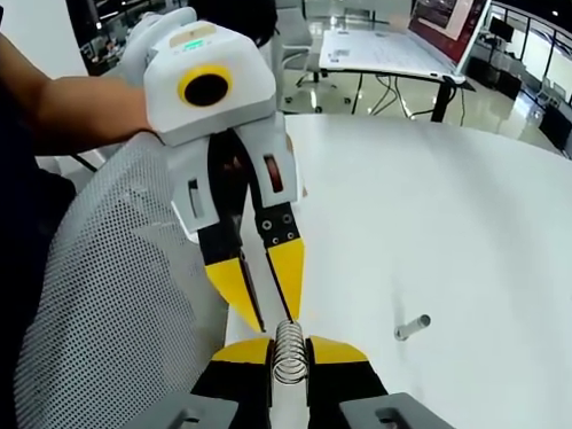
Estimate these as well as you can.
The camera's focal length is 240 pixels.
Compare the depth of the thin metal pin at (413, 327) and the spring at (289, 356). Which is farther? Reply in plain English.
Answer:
The thin metal pin is deeper.
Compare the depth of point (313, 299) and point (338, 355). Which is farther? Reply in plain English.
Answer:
Point (313, 299) is deeper.
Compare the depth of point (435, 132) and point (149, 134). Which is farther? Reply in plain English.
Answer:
Point (435, 132) is deeper.
